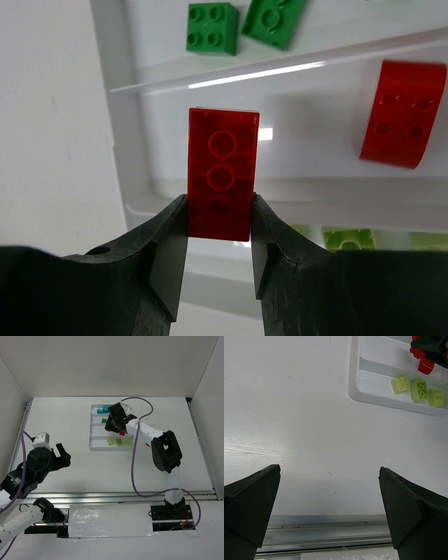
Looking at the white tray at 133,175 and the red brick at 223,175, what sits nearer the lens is the red brick.
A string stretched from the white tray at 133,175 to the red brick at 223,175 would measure 138 millimeters.
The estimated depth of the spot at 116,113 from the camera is 226 millimeters.
